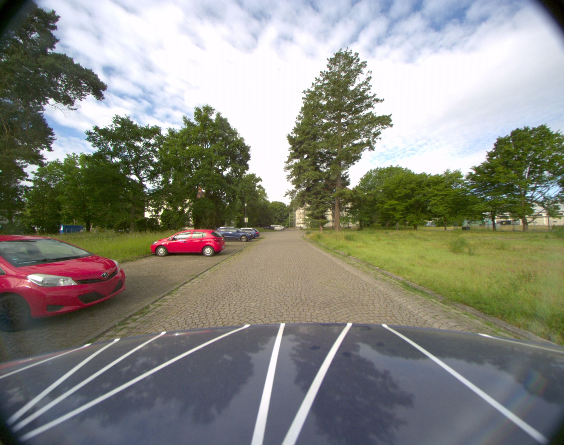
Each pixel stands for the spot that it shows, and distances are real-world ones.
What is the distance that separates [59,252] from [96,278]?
54.8 inches

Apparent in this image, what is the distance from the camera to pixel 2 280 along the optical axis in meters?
3.13

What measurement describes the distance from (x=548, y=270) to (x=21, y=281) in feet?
44.0

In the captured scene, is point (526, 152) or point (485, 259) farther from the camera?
point (526, 152)

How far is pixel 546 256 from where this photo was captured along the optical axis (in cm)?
893

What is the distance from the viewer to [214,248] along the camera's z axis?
10.7m

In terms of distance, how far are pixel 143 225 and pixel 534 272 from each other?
4643cm

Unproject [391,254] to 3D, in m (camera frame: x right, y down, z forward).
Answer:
(5.41, 1.48, 9.90)

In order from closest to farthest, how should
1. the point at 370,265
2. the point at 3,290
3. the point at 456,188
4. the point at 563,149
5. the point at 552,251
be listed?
1. the point at 3,290
2. the point at 370,265
3. the point at 552,251
4. the point at 563,149
5. the point at 456,188

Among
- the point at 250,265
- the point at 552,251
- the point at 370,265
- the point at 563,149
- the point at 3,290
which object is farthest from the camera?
the point at 563,149

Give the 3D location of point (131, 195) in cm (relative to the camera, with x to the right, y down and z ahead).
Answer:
(-2333, -448, 3054)

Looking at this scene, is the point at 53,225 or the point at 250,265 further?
the point at 53,225

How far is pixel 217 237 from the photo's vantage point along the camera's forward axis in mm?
11896

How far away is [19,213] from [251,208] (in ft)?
174

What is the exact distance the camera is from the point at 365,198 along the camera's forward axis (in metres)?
29.7

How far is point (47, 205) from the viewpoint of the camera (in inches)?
1507

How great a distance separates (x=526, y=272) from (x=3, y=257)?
43.3ft

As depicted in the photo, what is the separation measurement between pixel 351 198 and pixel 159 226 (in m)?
35.2

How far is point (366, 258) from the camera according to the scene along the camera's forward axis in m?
8.85

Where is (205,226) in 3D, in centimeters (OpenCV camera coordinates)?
(-2285, 56, 5821)

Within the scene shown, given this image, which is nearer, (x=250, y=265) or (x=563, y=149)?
(x=250, y=265)

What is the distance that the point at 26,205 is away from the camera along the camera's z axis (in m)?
35.7

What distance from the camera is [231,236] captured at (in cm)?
2086
